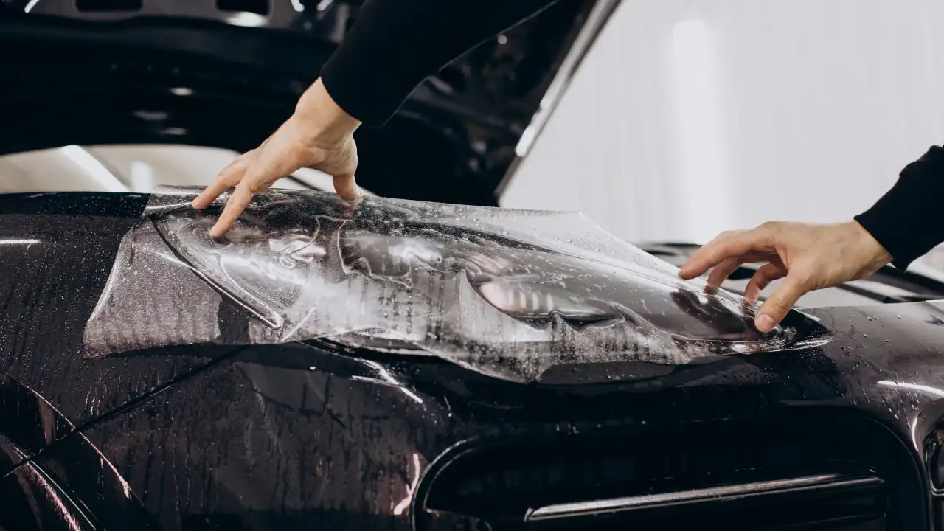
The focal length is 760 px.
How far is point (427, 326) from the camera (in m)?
0.584
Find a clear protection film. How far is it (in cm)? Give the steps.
Pixel: (408, 285)
Opposite edges: (113, 268), (788, 330)
Span in the image = √((788 - 113)² + (330 - 268)²) = 678 px
Real span ≈ 57.0 cm
Distance = focal length · real span / span in the image = 760 · 57.0 / 678 = 63.9 cm
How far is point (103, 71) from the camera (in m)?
0.898
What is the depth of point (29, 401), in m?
0.597
